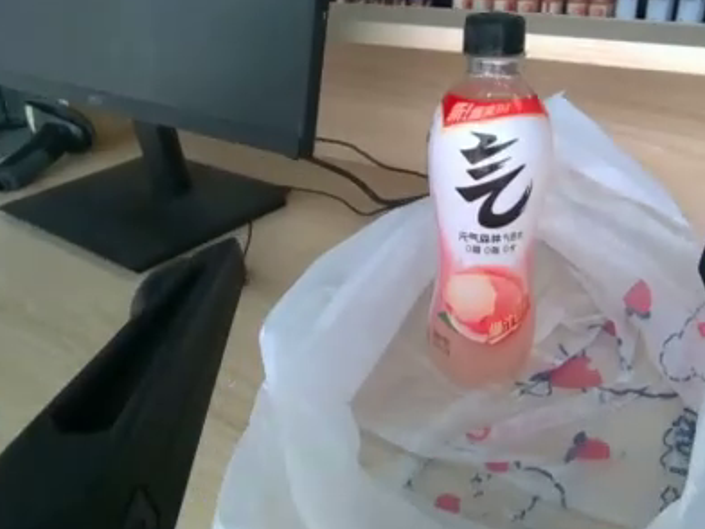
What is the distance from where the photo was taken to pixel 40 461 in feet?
0.23

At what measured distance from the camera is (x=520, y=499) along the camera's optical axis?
0.24 metres

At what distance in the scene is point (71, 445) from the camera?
7.3 centimetres

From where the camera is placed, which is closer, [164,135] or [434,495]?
[434,495]

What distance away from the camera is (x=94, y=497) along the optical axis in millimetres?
68

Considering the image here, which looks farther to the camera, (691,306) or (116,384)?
(691,306)

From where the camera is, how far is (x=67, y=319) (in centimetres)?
42.6

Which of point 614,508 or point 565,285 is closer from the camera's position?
point 614,508

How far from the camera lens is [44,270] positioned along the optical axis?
1.586 feet

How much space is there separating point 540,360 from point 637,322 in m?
0.06

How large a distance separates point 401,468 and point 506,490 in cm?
4.7

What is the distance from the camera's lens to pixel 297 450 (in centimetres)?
24.1

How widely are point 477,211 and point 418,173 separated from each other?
1.026ft

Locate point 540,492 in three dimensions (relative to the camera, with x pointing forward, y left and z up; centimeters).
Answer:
(24.1, -8.1, -9.8)

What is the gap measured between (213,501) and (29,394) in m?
0.14

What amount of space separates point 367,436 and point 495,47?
18.8cm

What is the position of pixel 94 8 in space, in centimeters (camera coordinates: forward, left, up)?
(43.0, 17.4, 17.5)

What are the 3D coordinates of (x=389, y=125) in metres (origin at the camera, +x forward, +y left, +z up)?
(0.582, -0.038, 0.137)

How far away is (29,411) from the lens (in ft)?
1.15

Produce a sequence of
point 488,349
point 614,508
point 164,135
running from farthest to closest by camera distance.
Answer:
point 164,135, point 488,349, point 614,508

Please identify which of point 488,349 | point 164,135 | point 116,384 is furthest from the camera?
point 164,135

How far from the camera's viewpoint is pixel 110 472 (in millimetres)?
71

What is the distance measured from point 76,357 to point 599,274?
12.81 inches
